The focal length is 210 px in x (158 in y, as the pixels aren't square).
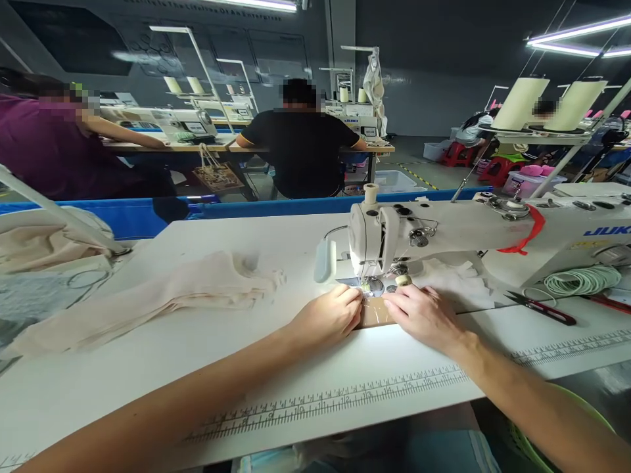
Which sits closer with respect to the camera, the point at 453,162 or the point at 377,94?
the point at 377,94

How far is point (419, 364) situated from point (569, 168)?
3649 millimetres

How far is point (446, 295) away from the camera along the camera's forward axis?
0.326 meters

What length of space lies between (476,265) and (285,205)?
59.6 cm

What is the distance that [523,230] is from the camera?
0.197m

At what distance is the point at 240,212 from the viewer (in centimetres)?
74.2

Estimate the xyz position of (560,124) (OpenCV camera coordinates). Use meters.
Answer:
(0.499, -0.314, 0.309)

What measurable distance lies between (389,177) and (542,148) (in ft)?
6.917

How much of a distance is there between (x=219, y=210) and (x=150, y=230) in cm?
43.4

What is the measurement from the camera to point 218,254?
454 millimetres

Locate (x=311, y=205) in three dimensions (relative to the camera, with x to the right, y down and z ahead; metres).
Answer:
(-0.006, -0.136, 0.720)

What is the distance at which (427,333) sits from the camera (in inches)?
9.52

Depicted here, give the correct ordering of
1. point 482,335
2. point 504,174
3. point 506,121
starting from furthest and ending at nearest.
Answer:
point 504,174, point 506,121, point 482,335

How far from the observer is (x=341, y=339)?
0.929 feet

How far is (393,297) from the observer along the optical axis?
0.993 feet

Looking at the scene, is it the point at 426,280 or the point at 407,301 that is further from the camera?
the point at 426,280

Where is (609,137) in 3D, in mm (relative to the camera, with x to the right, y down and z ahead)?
(2397, -1110, 1120)

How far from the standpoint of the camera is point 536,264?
0.883 ft

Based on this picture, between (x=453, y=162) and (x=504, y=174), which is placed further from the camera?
(x=453, y=162)

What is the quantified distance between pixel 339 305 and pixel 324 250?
4.29 inches

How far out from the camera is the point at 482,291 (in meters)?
0.316

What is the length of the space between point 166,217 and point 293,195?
0.591 metres

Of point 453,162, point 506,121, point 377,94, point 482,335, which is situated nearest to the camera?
point 482,335
